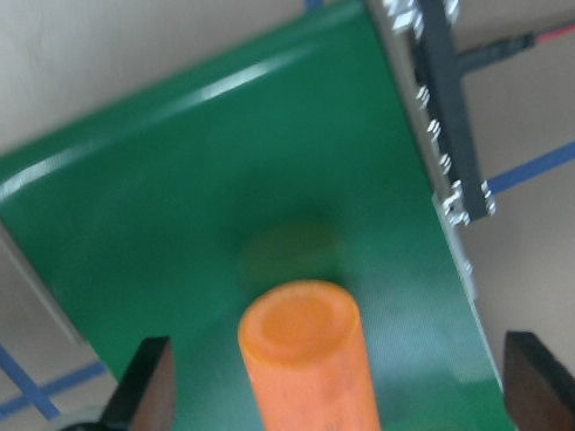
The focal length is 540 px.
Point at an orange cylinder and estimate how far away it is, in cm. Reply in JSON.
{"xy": [302, 346], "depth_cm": 19.1}
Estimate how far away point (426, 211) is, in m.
0.208
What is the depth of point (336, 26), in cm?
18.2
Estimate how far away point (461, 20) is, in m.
0.254
